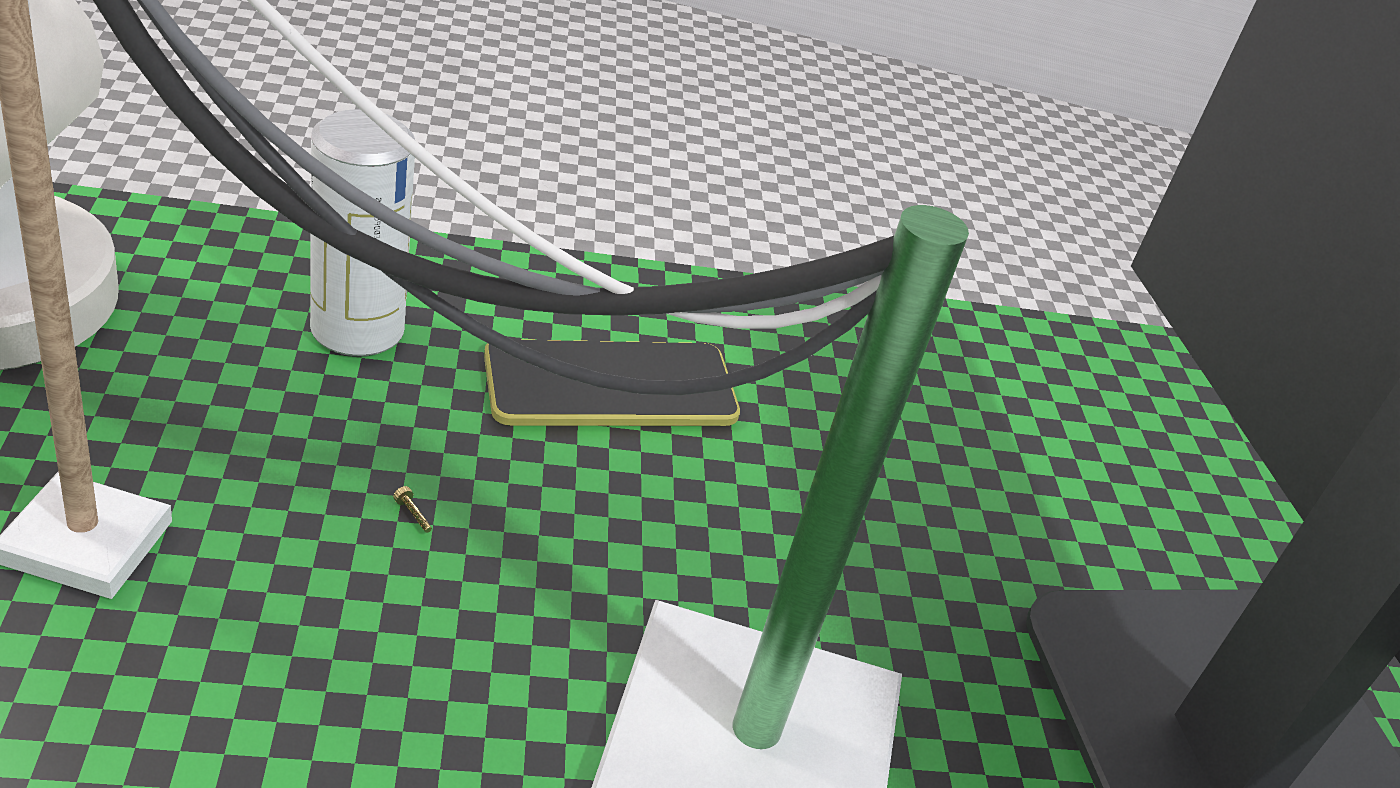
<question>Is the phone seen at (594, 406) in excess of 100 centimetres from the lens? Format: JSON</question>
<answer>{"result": false}</answer>
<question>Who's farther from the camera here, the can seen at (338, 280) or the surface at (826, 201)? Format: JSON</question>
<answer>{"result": "surface at (826, 201)"}</answer>
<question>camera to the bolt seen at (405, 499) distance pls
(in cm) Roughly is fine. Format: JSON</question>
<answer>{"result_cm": 69}</answer>
